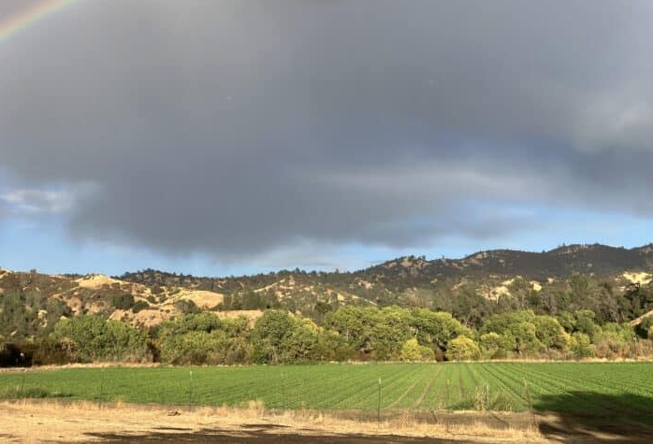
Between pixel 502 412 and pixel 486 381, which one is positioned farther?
pixel 486 381

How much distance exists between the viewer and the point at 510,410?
127 feet

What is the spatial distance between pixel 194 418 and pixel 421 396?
75.9ft

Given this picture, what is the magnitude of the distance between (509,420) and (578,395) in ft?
56.0

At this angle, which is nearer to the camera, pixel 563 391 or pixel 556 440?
pixel 556 440

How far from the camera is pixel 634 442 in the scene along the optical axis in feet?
86.0

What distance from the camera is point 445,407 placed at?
42081 mm

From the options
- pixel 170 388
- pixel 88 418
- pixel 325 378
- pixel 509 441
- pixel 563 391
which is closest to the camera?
pixel 509 441

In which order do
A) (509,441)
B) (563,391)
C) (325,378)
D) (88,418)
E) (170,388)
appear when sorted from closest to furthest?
(509,441) < (88,418) < (563,391) < (170,388) < (325,378)

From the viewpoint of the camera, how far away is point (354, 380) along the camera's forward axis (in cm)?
6662

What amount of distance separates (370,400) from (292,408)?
8.08 m

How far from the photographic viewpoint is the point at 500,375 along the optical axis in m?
74.8

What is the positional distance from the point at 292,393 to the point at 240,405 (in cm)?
1129

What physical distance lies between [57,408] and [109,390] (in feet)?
71.8

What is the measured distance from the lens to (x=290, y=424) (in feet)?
105

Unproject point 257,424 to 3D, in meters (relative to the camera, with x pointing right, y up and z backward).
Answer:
(-3.76, -11.42, -31.87)

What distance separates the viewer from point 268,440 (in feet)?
84.0

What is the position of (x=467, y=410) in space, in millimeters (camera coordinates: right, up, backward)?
(10076, -13515, -39227)

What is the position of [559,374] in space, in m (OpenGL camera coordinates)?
(31.45, -20.67, -73.03)

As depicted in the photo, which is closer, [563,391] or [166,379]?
[563,391]

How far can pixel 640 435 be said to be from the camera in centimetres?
2895

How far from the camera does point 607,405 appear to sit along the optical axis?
40.6m

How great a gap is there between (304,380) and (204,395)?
17717mm
